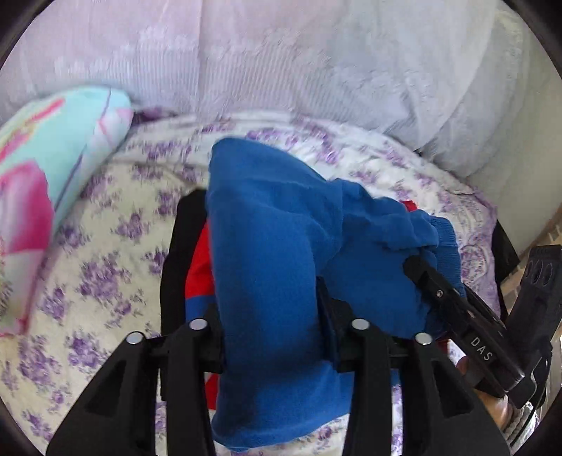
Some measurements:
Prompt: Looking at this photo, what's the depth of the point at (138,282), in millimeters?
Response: 220mm

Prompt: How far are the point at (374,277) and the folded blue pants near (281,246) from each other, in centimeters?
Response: 7.5cm

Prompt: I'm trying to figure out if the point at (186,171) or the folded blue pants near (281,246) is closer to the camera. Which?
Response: The folded blue pants near (281,246)

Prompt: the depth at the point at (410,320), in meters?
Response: 0.113m

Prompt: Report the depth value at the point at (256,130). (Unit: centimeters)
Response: 31.0cm

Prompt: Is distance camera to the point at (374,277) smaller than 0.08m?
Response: No

